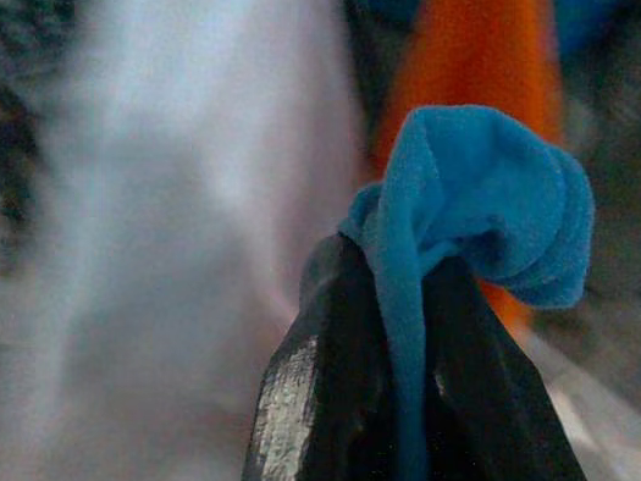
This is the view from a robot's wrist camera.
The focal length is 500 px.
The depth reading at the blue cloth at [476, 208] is 8.1 centimeters.
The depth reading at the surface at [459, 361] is 6.0 centimeters.
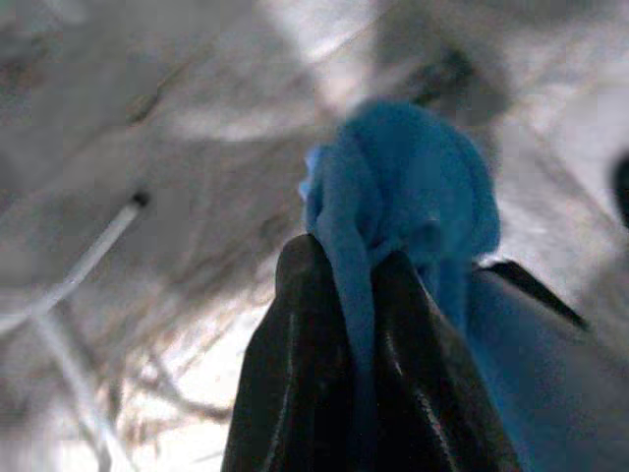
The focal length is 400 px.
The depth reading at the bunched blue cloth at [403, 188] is 9.2 centimeters.
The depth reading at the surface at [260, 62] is 65.4 centimeters.
